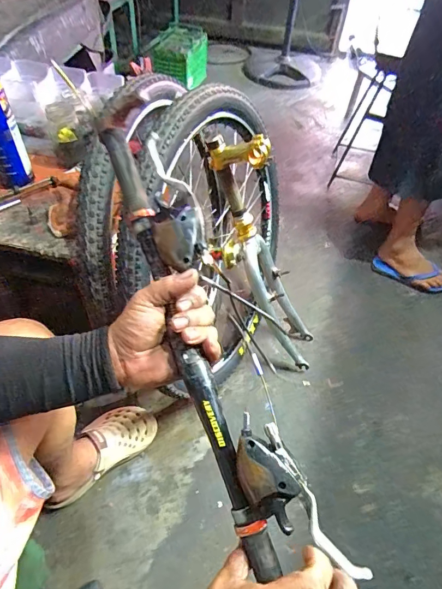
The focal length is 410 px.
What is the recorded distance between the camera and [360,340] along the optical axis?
120.2cm

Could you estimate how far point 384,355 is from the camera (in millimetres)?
1176

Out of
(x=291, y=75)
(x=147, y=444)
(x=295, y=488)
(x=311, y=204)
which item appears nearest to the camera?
(x=295, y=488)

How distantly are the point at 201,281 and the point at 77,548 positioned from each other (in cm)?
71.1

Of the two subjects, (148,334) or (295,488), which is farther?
(148,334)

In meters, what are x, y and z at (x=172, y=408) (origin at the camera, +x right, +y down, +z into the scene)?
(-0.123, 0.293, 1.016)

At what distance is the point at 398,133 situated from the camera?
124.2 centimetres

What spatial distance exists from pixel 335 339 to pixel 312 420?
0.908ft

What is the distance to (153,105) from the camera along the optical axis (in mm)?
811

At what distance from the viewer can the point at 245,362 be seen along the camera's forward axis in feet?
3.62

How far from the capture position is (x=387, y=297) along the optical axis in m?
1.32

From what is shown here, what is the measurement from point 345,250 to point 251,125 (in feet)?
2.78

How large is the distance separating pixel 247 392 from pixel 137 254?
1.871 ft

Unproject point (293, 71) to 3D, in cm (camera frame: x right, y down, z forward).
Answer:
(39.8, -121.7, 232.1)

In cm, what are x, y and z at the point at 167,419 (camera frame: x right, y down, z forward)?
(-13.4, 31.5, 99.8)

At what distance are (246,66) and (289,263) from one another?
5.401 feet

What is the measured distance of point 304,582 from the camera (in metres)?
0.32

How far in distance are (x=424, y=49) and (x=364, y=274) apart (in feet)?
2.07

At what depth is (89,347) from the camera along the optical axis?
0.43 meters

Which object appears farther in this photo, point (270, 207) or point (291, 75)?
point (291, 75)

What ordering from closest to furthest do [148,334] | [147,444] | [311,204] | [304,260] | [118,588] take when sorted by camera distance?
[148,334] < [118,588] < [147,444] < [304,260] < [311,204]

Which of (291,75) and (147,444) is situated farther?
(291,75)

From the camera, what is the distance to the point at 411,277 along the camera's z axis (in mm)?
1350
